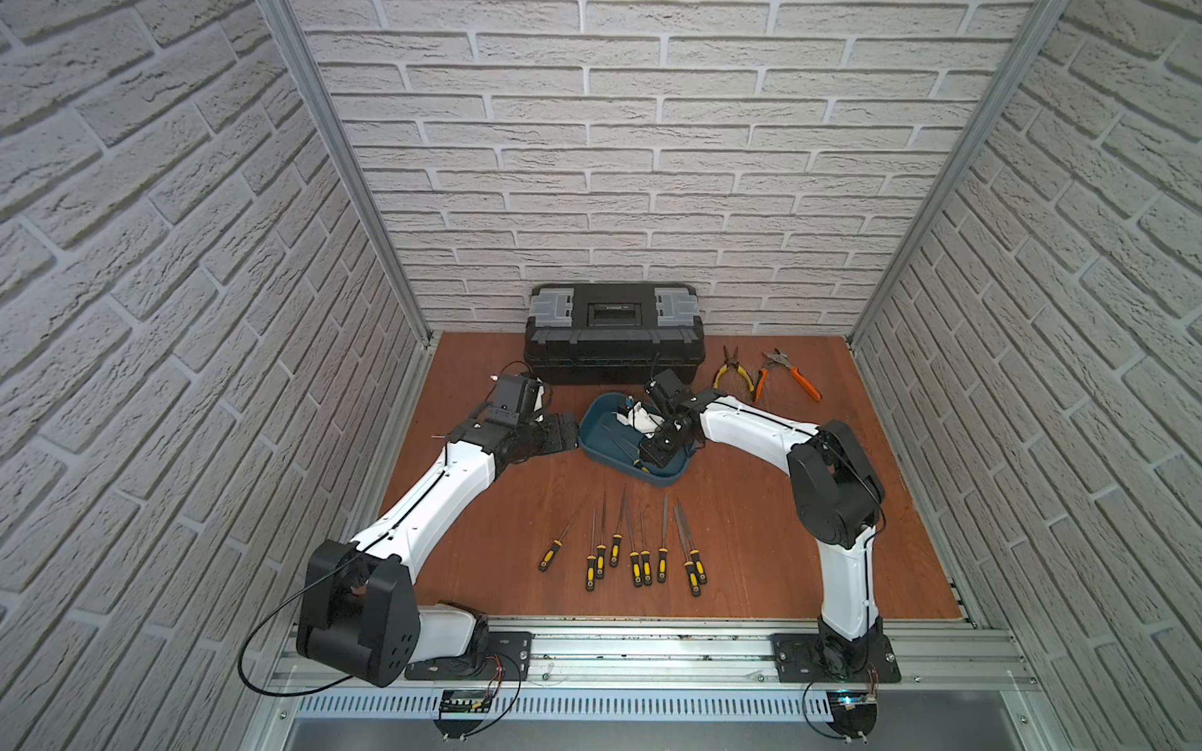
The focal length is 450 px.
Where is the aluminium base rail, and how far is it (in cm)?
(568, 654), 76.8 cm
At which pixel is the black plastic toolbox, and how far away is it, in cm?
(577, 333), 99.5 cm
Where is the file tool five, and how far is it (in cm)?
(636, 566), 84.2 cm
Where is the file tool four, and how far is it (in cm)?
(618, 536), 88.0 cm
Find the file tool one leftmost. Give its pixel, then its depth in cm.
(545, 564), 84.6 cm
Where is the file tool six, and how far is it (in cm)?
(645, 579), 82.4 cm
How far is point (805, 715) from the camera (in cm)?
70.7
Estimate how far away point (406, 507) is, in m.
0.48
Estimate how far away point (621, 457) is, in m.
0.93
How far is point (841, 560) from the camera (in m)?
0.57
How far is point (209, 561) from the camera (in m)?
0.61
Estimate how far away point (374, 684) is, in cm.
41.4
